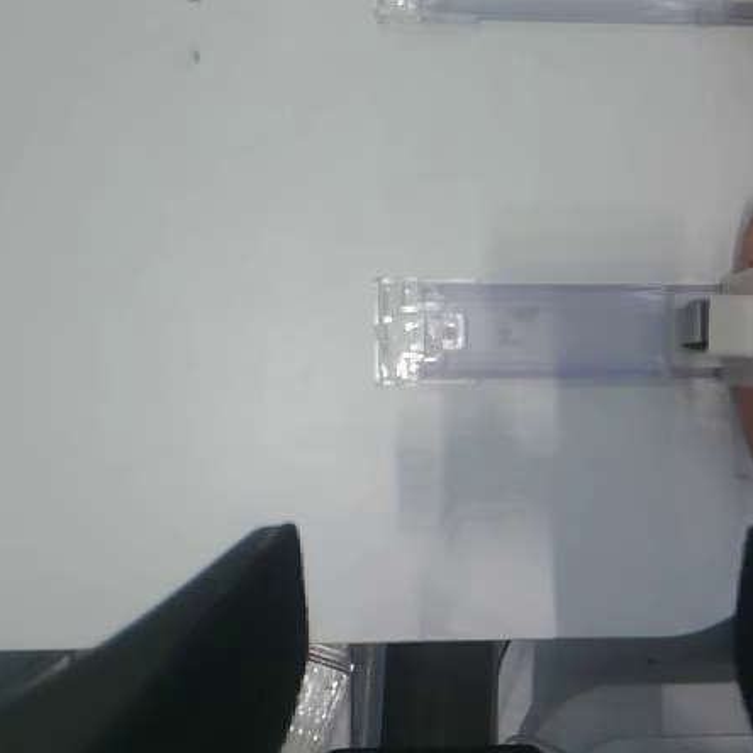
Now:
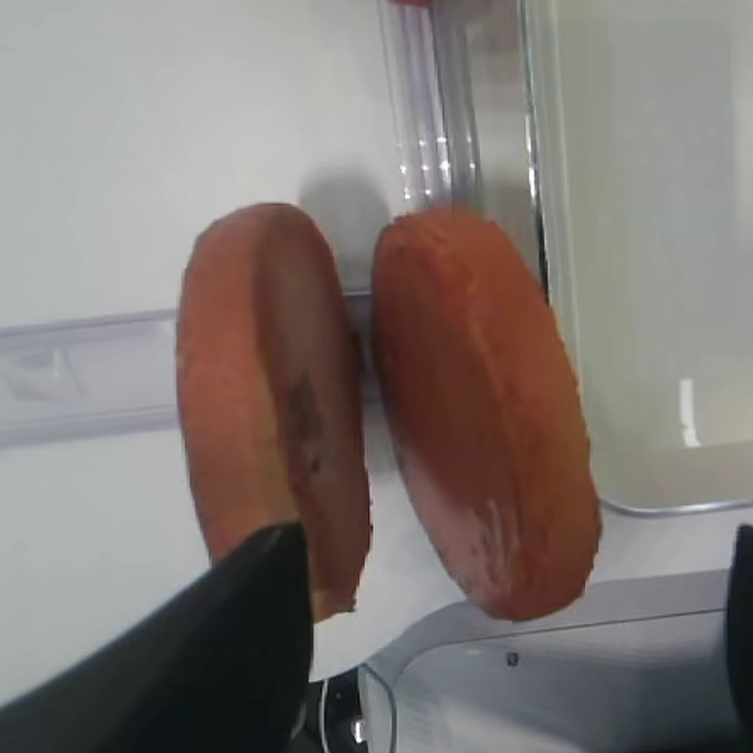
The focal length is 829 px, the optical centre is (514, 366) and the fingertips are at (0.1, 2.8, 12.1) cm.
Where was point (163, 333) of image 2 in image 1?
[643, 301]
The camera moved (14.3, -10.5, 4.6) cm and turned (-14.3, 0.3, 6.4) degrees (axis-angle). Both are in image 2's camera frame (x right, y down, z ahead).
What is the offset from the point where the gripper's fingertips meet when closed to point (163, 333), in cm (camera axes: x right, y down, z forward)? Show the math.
Match in image 1: (643, 301)
Lens distortion: small
With the camera's turn undone = (643, 301) rotated by (14.3, -0.3, -6.4) degrees = (625, 70)
Disparity in x = 625 - 163 = 462 px
Pixels from centre = 625 - 514 = 111 px
Depth = (focal length * move right - pixels from centre * move ahead) / disparity = (829 * 14.3 - 111 * 4.6) / 462 = (11854.7 - 510.6) / 462 = 11344.1 / 462 = 24.6 cm
Right of the camera = (x - centre x) * depth / focal length = (163 - 514) * 24.6 / 829 = -10.4 cm
Down from the camera = (y - centre y) * depth / focal length = (333 - 366) * 24.6 / 829 = -1.0 cm
From the fingertips = (right, down, depth) - fingertips = (-10.4, -1.0, 24.6) - (0.1, 2.8, 12.1) = (-10.5, -3.8, 12.5) cm
Would the fingertips close on that exact spot? no
